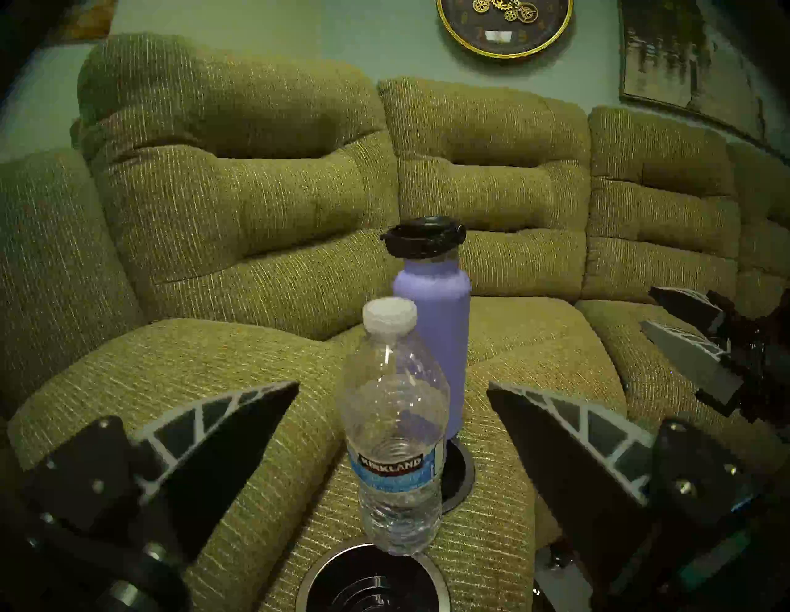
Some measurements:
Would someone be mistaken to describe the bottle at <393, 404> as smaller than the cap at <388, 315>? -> yes
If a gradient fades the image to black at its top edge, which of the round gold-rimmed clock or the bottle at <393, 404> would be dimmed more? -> the round gold-rimmed clock
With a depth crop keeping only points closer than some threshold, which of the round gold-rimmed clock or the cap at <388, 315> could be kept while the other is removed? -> the cap
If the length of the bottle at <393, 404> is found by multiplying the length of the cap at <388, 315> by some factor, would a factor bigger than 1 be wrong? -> no
